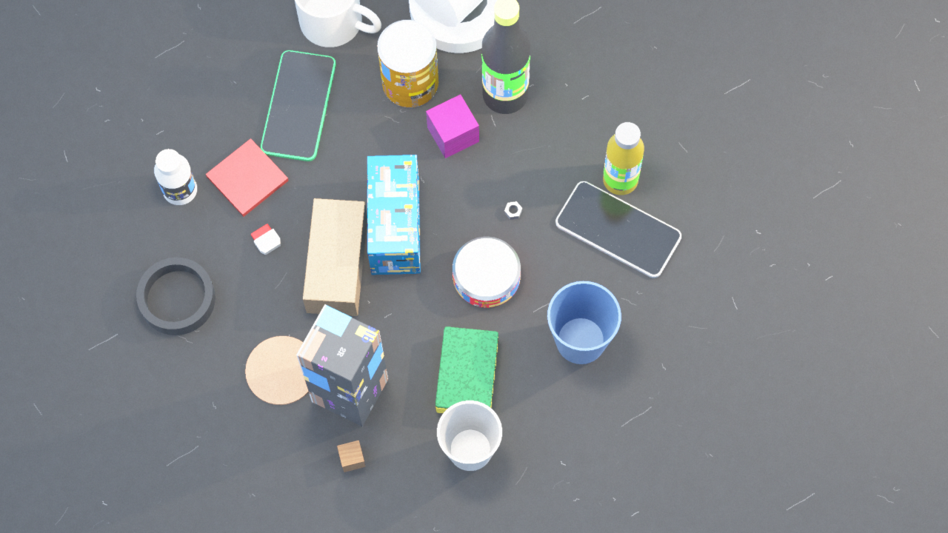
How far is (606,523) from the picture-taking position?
7.231 feet

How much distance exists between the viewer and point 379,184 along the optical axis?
2280mm

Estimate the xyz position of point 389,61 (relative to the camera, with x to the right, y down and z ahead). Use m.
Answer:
(-0.105, -0.256, 2.302)

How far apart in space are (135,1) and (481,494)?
0.818 m

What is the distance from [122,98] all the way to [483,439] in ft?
2.170

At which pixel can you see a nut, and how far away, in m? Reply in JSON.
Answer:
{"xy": [513, 206], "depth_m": 2.344}

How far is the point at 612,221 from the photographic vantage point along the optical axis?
2.332 meters

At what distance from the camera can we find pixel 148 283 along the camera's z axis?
2301 millimetres

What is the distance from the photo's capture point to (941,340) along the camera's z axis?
2.280 m

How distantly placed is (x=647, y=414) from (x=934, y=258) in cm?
42.0

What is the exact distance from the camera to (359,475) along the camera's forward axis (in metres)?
2.228

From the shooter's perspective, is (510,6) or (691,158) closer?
(510,6)

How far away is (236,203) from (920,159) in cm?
88.0

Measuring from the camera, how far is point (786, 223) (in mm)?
2337

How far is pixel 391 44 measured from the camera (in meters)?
2.310

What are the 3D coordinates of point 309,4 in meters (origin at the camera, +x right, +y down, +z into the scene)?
(-0.219, -0.350, 2.451)

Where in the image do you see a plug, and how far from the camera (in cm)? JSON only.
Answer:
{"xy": [266, 239], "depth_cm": 232.7}

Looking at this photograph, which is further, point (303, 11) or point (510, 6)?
point (303, 11)
